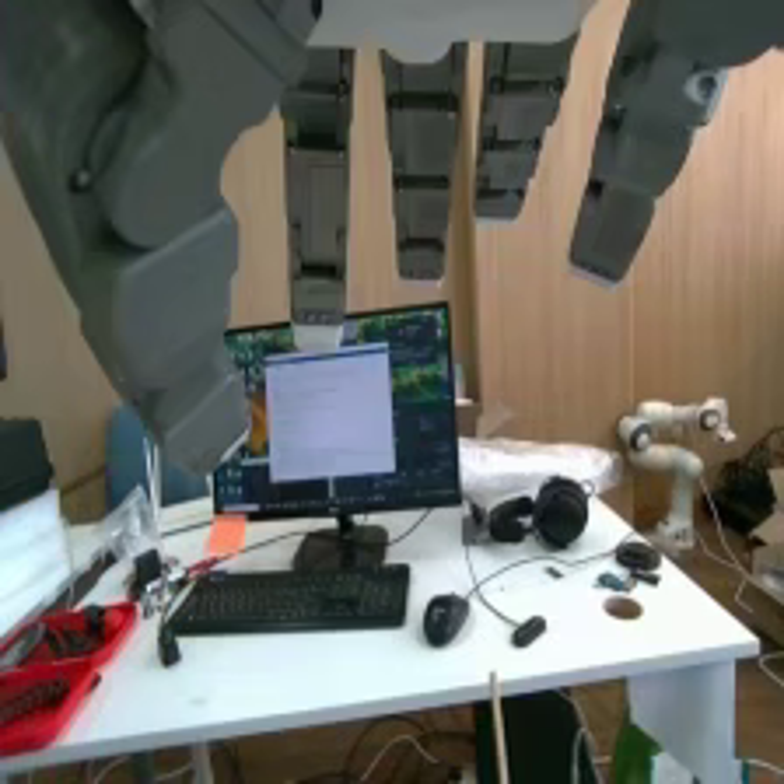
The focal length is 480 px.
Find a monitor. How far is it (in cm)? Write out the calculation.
Location: (344, 421)
Edges: (246, 445), (456, 430)
Apparent size = √((456 − 246)² + (445 − 430)²) = 211 px
True size ≈ 45.9 cm
Distance from the camera = focal length × true size ÷ apparent size = 480 × 45.9 ÷ 211 = 104.4 cm
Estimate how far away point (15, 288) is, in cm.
271.4
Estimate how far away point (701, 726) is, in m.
0.739
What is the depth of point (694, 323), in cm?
277.3
